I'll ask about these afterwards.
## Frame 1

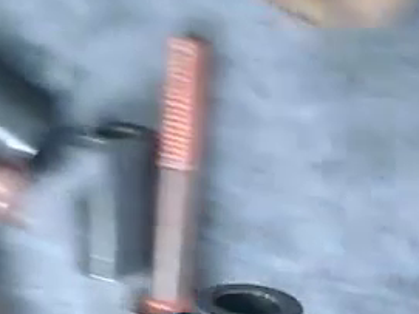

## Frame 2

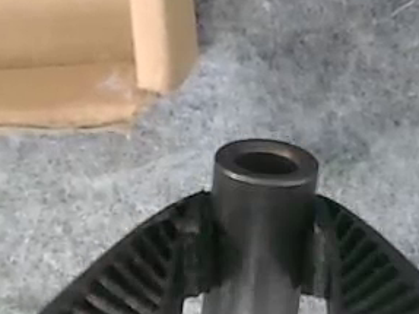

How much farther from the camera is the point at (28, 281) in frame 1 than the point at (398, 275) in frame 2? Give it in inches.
3.3
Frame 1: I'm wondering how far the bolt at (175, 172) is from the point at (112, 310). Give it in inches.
1.8
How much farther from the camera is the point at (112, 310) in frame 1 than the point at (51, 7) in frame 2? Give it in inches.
1.4
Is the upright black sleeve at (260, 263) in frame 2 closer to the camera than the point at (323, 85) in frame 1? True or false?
True
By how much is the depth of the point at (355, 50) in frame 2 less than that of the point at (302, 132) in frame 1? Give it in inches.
1.0
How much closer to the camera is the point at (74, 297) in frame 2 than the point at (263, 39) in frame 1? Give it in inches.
2.4
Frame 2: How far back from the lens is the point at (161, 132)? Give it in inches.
6.1
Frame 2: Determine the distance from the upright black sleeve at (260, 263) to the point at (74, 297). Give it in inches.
1.3
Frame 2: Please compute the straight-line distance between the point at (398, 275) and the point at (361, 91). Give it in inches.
2.1
